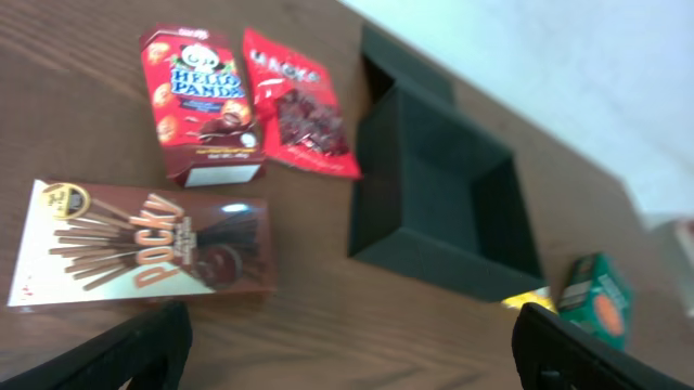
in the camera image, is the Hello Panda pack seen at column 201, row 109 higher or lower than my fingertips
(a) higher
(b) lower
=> a
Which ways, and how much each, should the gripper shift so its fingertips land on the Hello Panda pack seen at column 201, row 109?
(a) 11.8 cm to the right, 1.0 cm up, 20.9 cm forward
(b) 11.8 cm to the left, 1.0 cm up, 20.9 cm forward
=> b
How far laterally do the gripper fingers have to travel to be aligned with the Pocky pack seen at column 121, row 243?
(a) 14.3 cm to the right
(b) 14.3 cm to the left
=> b
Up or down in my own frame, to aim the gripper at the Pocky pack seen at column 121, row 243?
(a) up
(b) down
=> b
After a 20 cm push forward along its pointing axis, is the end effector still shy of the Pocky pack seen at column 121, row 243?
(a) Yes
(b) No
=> b
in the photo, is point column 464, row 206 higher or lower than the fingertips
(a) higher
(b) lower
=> a
